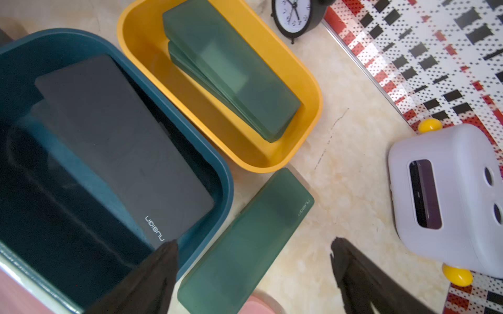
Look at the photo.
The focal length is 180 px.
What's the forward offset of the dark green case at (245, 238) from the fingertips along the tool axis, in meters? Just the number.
0.10
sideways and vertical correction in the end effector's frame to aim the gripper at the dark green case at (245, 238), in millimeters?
11 left, then 105 down
